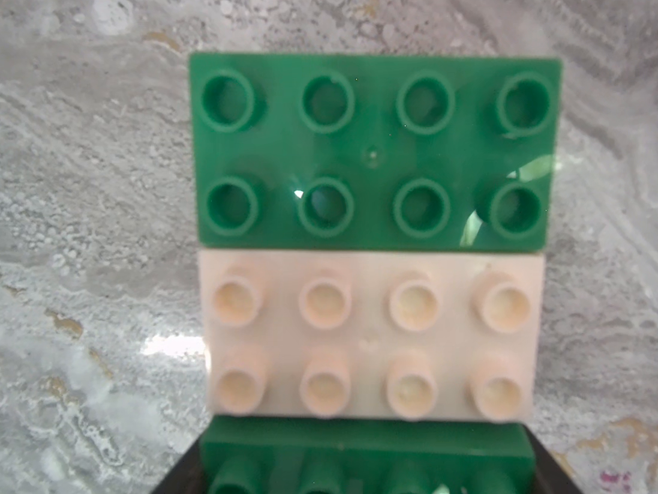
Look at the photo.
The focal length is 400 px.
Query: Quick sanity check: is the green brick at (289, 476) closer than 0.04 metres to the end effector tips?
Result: Yes.
